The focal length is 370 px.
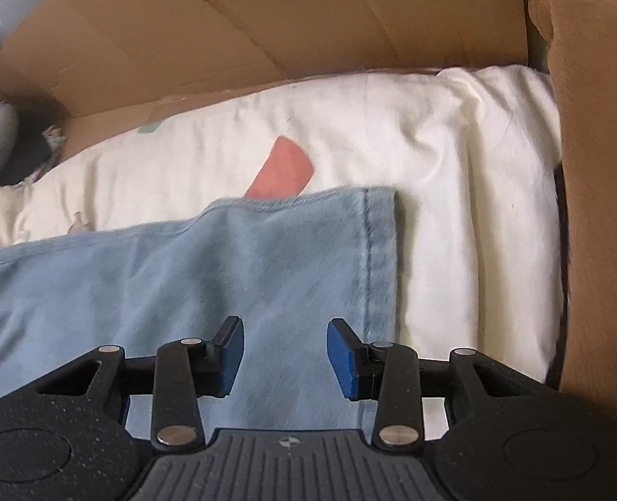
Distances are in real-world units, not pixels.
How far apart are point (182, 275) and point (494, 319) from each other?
21.8 cm

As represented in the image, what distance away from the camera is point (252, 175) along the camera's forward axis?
0.295m

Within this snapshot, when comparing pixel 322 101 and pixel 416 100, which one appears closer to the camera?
pixel 416 100

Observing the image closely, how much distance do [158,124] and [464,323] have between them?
38.3 cm

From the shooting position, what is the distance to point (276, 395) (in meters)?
0.224

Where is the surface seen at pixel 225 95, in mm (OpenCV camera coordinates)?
(-91, -170, 383)

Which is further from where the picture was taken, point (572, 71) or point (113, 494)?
point (572, 71)

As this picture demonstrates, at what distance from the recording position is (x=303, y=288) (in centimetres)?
24.3

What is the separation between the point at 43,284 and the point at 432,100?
467mm

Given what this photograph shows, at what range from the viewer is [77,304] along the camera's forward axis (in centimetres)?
34.1

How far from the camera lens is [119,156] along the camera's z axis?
41.0 cm

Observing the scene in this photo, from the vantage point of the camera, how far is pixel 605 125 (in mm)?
85

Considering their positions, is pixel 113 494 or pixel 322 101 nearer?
pixel 113 494

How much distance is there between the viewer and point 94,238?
0.361 metres

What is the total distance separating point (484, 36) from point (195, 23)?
0.254 m

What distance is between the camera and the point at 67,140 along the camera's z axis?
0.575 meters

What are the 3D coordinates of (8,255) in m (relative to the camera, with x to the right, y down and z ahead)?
(-0.457, 0.014, 0.441)

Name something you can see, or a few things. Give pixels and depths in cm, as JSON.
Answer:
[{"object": "trouser leg", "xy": [194, 278], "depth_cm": 27.4}, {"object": "stitched hem", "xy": [379, 268], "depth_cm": 22.2}]
